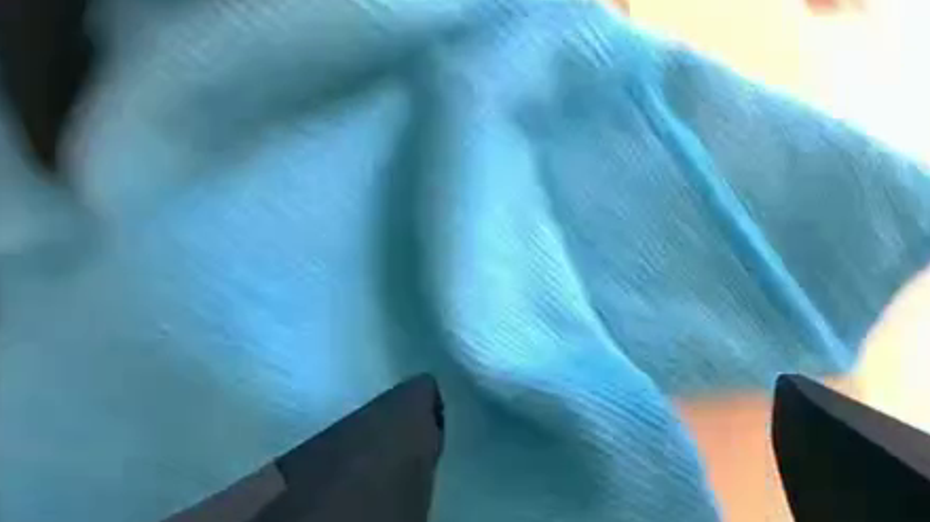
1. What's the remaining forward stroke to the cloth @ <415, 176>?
33 millimeters
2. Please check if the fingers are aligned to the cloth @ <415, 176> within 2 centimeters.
No
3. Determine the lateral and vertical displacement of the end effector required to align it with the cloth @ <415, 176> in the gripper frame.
38 millimeters left, 32 millimeters up
